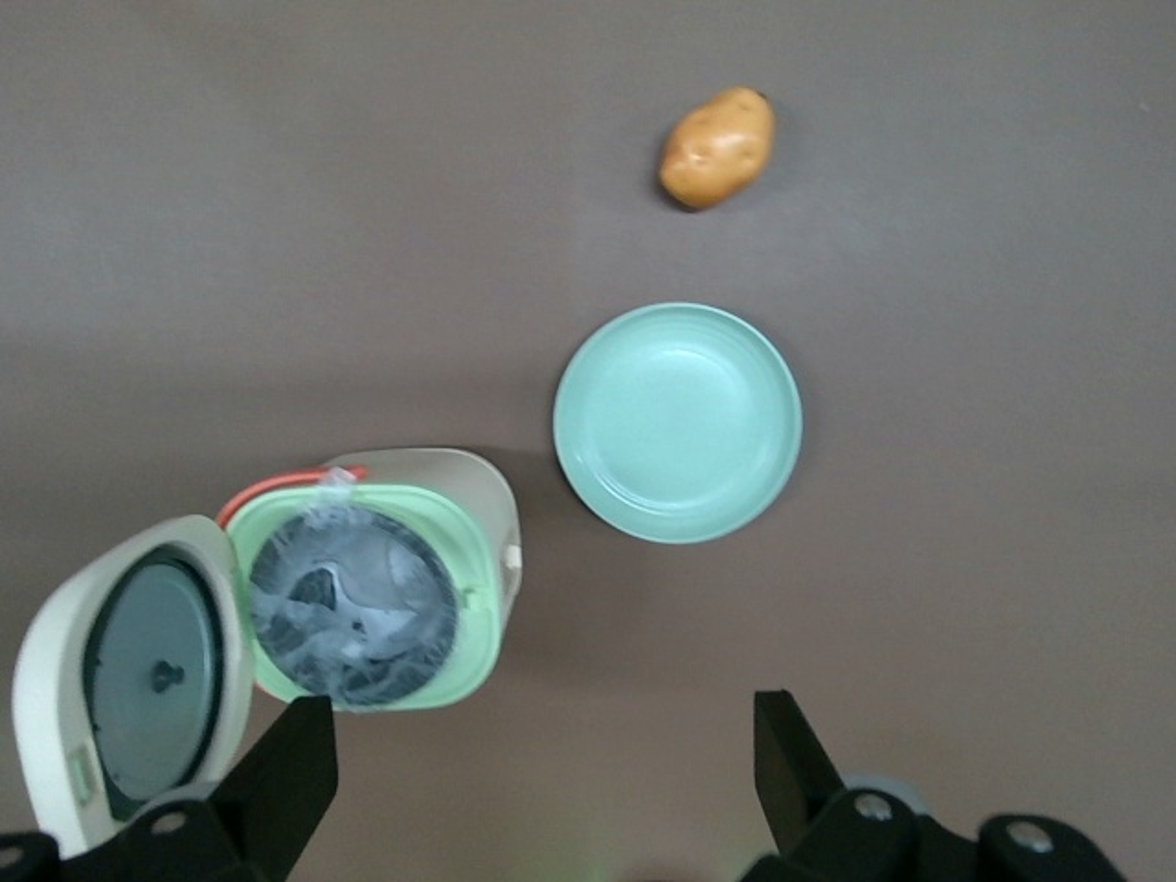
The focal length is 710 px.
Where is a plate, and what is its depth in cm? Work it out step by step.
Pixel: (675, 399)
Edge pixels: (554, 423), (802, 423)
Size in pixels = 802 - 554 = 248 px
Real size ≈ 20.2 cm
Distance from the camera = focal length · real size / size in pixels = 710 · 20.2 / 248 = 57.8 cm
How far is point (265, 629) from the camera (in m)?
0.466
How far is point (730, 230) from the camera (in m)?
0.567
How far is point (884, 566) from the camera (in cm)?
61.8
